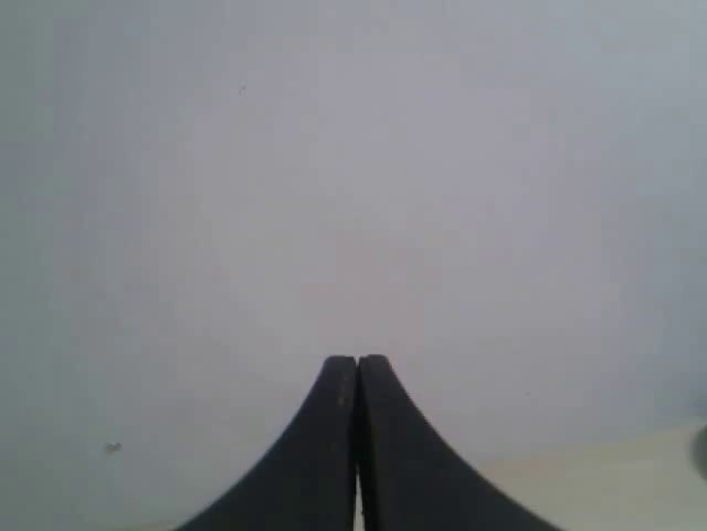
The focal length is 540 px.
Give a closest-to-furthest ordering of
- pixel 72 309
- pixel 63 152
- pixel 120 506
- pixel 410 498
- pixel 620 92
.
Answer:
1. pixel 410 498
2. pixel 620 92
3. pixel 63 152
4. pixel 72 309
5. pixel 120 506

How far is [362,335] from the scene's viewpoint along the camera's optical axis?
642mm

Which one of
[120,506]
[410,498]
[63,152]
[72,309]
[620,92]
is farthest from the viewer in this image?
[120,506]

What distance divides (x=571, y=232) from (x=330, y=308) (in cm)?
28.1

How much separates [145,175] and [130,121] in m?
0.059

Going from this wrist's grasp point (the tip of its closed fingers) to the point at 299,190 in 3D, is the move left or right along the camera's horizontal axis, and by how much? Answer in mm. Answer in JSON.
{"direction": "left", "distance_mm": 59}

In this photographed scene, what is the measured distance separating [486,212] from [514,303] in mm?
112

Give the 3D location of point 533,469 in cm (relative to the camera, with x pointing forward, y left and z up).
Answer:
(65.2, -21.4, -26.9)

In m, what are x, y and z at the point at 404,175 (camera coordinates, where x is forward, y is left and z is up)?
(0.587, -0.057, 0.073)

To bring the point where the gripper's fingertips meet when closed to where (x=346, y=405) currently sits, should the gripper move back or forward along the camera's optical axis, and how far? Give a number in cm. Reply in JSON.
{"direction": "back", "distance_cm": 2.7}

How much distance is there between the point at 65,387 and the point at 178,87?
1.317 ft

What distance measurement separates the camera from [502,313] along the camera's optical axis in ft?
2.053

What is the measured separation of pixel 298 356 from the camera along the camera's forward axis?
0.655m

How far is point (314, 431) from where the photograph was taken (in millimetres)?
84

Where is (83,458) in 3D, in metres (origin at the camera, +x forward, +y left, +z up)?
(0.715, 0.349, -0.280)

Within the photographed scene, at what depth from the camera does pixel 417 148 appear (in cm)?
57.8

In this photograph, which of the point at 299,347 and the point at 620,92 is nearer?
the point at 620,92

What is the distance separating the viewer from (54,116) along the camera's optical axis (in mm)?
588

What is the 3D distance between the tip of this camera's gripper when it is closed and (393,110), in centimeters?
48.1

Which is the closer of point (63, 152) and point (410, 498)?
point (410, 498)

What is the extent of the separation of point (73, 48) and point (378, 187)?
1.137 ft

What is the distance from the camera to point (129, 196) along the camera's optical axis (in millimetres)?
611

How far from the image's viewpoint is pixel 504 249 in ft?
1.988

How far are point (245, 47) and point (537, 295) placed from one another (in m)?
0.414

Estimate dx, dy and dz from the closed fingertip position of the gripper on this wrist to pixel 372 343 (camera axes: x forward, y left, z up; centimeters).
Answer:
(52.4, -2.3, -8.5)

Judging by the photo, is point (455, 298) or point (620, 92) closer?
point (620, 92)

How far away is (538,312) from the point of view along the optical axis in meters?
0.623
